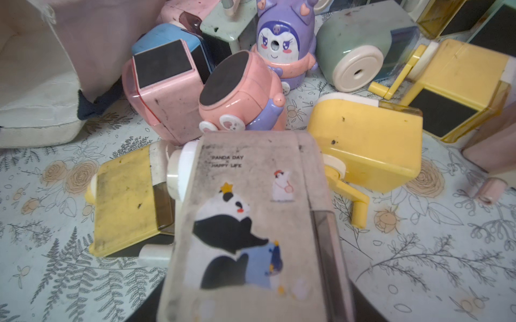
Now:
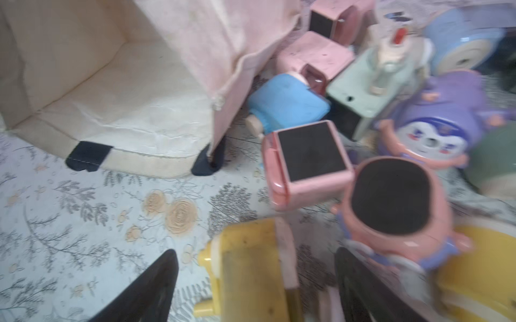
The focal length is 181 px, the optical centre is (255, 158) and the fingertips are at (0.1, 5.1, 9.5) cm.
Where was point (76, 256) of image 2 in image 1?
out of view
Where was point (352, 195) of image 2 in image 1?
[201, 92]
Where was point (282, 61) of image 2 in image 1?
[164, 14]
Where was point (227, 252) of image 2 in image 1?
[102, 174]
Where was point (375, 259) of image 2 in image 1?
[216, 132]
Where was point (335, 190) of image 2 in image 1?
[192, 95]
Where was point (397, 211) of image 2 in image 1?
[225, 85]
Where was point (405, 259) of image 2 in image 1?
[226, 115]
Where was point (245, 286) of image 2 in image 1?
[117, 195]
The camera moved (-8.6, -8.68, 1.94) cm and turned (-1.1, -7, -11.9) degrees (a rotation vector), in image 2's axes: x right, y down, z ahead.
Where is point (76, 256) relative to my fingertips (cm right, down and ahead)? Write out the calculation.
Same point in image 1: out of view, so can't triangulate
Depth by eye ≈ 20.8 cm
Right of the camera ≈ -20.6 cm
Down from the camera ≈ 10.5 cm
Offset = (right, down, depth) - fingertips = (-20.6, 10.5, 20.8) - (0.1, 5.1, 9.5) = (-20.7, 5.4, 11.3) cm
Between the fingers? no
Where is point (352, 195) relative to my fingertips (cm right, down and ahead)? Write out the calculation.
Same point in image 1: (201, 92)
Lens distortion: small
With the camera's turn undone = (201, 92) rotated by (1.1, 7, 11.9) degrees = (239, 82)
Disparity in x = 239 - 352 = -113 px
Pixels from centre = 239 - 255 = -16 px
Depth = (focal length × move right - pixels from centre × move ahead) / disparity = (181 × (-8.6) - (-16) × 1.94) / (-113) = (-1556.6 - (-31.04)) / (-113) = -1525.56 / (-113) = 13.5 cm
Right of the camera ≈ 7.3 cm
Down from the camera ≈ 2.6 cm
Offset = (right, down, depth) - fingertips = (7.3, 2.6, 13.5) - (0.1, 5.1, 9.5) = (7.2, -2.5, 4.0) cm
Between the fingers? no
